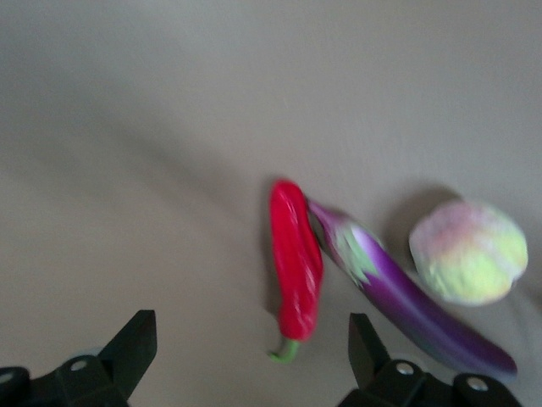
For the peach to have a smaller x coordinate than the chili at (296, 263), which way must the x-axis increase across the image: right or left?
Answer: Left
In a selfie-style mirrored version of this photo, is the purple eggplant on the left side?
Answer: Yes
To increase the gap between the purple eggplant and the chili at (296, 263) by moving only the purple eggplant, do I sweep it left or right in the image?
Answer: Right
